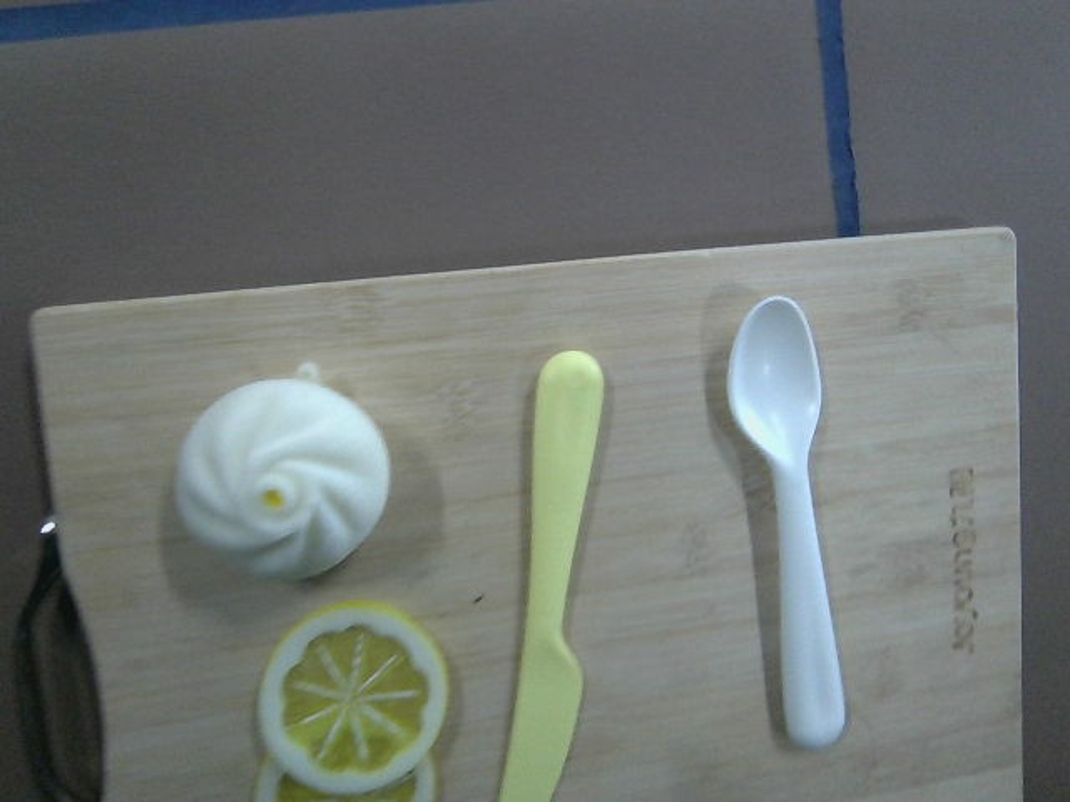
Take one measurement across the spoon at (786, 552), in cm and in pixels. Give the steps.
Real size ≈ 16.0 cm
Edge pixels: (767, 298), (801, 745)
Apparent size = √((801 − 767)² + (745 − 298)²) = 448 px
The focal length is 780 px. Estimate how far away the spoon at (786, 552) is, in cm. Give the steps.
Distance from the camera = focal length × real size / apparent size = 780 × 16.0 / 448 = 27.9 cm
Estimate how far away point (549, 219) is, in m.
0.262
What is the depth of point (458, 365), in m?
0.251
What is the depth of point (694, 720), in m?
0.277
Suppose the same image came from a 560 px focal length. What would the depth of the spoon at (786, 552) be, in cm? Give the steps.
Distance from the camera = focal length × real size / apparent size = 560 × 16.0 / 448 = 20.0 cm
